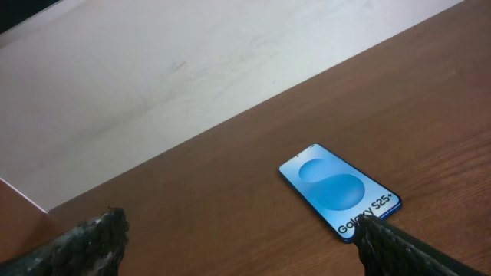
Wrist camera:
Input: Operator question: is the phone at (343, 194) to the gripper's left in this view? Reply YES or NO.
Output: NO
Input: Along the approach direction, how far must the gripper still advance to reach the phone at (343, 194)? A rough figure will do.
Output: About 161 mm
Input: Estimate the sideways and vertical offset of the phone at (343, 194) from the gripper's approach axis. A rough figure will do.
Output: Right 114 mm, down 114 mm
